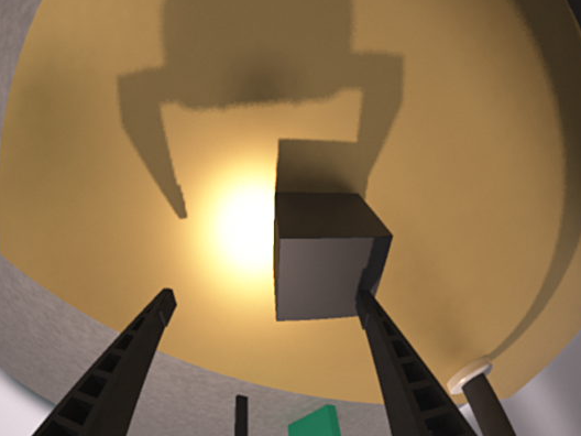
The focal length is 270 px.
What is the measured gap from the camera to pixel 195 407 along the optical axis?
1781 mm

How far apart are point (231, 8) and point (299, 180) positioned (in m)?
0.110

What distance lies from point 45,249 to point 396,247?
0.974 ft

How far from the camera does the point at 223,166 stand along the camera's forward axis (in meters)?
0.152

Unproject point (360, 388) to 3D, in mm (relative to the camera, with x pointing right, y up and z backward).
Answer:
(95, -226, -298)

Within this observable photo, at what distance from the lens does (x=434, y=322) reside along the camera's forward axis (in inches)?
9.73

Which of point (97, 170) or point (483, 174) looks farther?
point (483, 174)

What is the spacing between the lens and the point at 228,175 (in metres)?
0.155

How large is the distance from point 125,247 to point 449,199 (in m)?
0.245

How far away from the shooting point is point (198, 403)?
5.693ft

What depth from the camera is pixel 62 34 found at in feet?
0.314

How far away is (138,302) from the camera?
0.195m

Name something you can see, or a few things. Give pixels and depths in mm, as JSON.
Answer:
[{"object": "block", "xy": [325, 253], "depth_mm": 121}]

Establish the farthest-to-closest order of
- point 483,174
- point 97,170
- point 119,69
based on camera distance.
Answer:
point 483,174 → point 97,170 → point 119,69

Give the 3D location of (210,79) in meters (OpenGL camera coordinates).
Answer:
(-0.043, 0.076, -0.128)

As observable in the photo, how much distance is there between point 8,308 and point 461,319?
105.13 inches

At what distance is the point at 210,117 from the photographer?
0.138 m
